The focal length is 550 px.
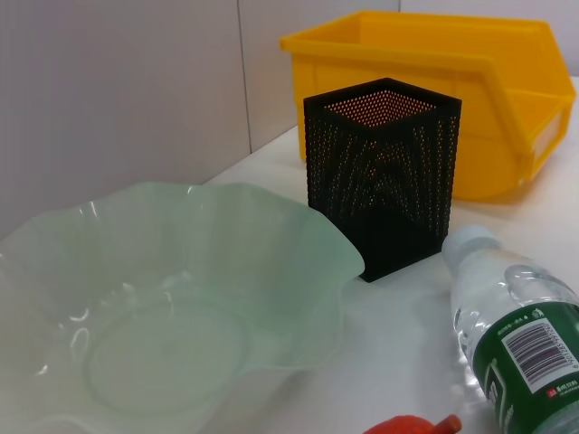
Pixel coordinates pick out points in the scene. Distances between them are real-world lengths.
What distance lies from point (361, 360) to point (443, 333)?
0.053 meters

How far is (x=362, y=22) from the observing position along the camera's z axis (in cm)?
55.8

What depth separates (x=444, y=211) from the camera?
37.4 cm

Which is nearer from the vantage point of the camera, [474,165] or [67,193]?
[67,193]

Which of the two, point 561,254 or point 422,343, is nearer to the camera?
point 422,343

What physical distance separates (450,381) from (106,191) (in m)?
0.272

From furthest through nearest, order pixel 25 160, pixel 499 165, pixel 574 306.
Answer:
pixel 499 165, pixel 25 160, pixel 574 306

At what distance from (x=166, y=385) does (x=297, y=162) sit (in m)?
0.294

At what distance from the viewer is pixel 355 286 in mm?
363

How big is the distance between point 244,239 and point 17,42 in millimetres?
179

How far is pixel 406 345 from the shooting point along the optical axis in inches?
12.30

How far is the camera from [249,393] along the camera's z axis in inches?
10.90

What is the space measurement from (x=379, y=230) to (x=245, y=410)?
138mm

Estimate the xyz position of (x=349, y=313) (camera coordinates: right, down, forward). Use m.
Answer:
(0.041, 0.058, 0.340)

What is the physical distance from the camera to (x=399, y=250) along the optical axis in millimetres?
366

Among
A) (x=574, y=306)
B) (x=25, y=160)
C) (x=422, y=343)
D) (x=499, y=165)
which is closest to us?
(x=574, y=306)

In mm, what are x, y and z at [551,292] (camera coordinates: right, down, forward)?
(122, 33, 254)

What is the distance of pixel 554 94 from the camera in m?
0.485

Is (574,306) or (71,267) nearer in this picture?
(574,306)

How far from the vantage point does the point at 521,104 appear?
1.631 ft

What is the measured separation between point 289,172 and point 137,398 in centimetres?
28.3

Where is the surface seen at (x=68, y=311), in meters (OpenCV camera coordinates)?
(-0.130, 0.056, 0.337)

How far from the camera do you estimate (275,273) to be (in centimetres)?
33.8
